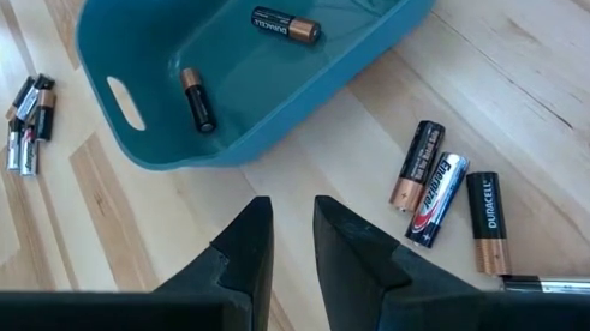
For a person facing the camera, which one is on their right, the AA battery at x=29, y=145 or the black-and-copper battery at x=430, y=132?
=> the AA battery
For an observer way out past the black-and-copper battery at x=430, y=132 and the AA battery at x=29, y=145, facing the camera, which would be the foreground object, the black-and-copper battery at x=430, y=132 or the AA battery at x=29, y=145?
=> the AA battery
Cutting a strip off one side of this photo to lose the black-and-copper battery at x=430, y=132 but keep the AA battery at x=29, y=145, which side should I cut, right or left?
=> right
